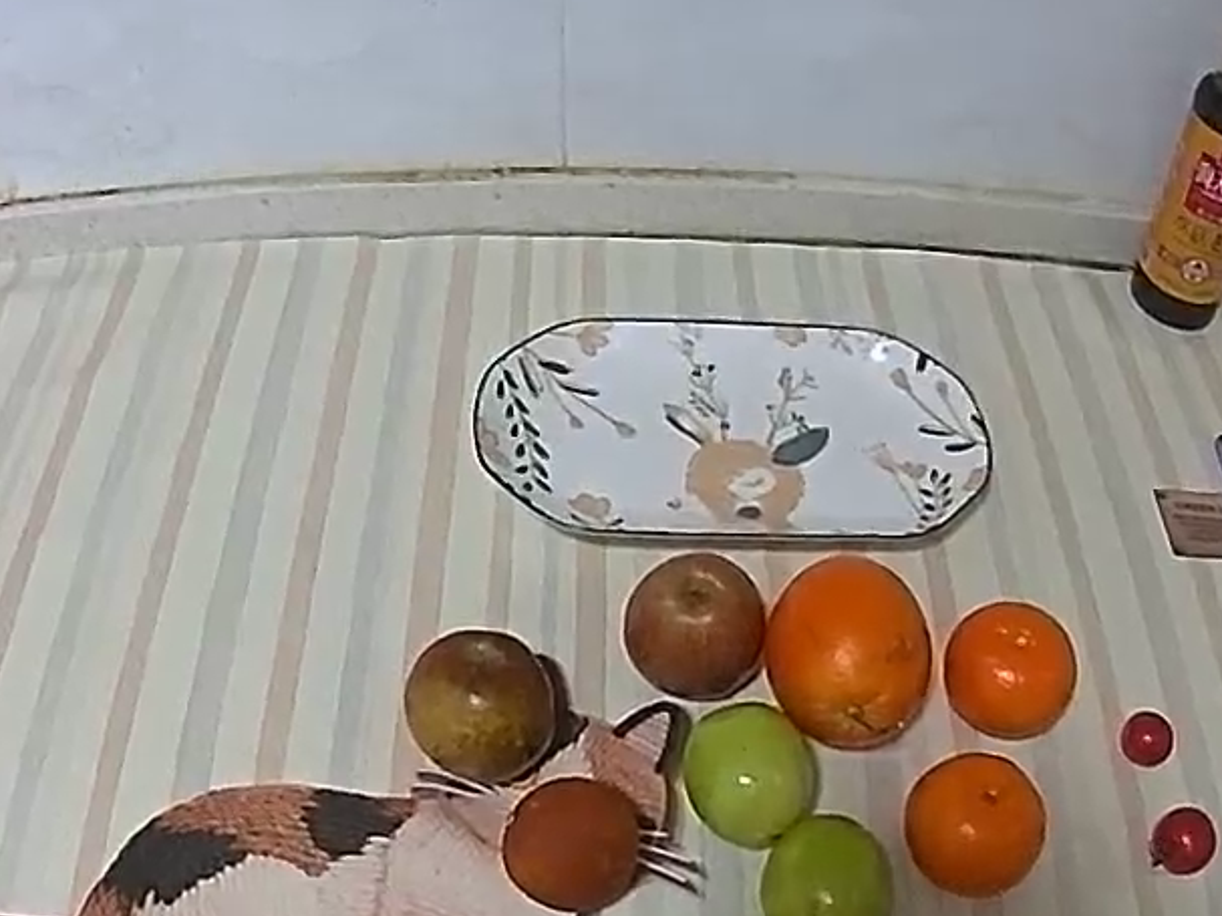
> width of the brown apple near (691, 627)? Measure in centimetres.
roughly 6.2 centimetres
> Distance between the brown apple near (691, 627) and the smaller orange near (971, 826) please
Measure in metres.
roughly 0.150 metres
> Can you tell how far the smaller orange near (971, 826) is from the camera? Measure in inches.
roughly 19.4 inches
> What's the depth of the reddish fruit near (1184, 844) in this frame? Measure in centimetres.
roughly 50.5 centimetres
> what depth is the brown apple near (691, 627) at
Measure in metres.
roughly 0.538 metres
